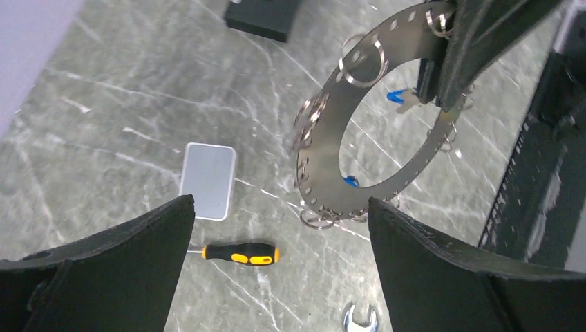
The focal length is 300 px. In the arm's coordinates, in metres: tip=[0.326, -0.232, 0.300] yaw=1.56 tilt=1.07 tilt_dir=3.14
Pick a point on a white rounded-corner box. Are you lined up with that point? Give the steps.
White rounded-corner box: pixel (210, 159)
Spot straight below the gripper: (289, 215)
Offset right in the image ≈ -0.111 m
Offset up in the image ≈ 0.076 m
Image right, in the arm's axes = (cos(yaw), sin(yaw)) = (cos(1.56), sin(1.56)) = (0.011, 1.000)
Image up, in the arm's axes = (-sin(yaw), cos(yaw)) = (-1.000, 0.011)
Move = offset right × image right + offset up × image up = -0.111 × (0.011, 1.000) + 0.076 × (-1.000, 0.011) = (-0.077, -0.110) m
New position = tip + move = (0.326, -0.232) + (-0.077, -0.110) = (0.249, -0.342) m
Length of the move = √((-0.077)² + (-0.110)²) = 0.134 m
Lined up (within 0.02 m)? 0.134 ≥ 0.02, so no
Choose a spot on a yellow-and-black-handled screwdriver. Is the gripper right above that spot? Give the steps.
Yellow-and-black-handled screwdriver: pixel (253, 254)
Spot straight below the gripper: (289, 215)
Offset right in the image ≈ -0.046 m
Offset up in the image ≈ -0.052 m
Image right, in the arm's axes = (cos(yaw), sin(yaw)) = (cos(1.56), sin(1.56)) = (0.011, 1.000)
Image up, in the arm's axes = (-sin(yaw), cos(yaw)) = (-1.000, 0.011)
Move = offset right × image right + offset up × image up = -0.046 × (0.011, 1.000) + (-0.052) × (-1.000, 0.011) = (0.051, -0.047) m
New position = tip + move = (0.326, -0.232) + (0.051, -0.047) = (0.377, -0.279) m
Length of the move = √(0.051² + (-0.047)²) = 0.069 m
Lined up (within 0.02 m)? 0.069 ≥ 0.02, so no
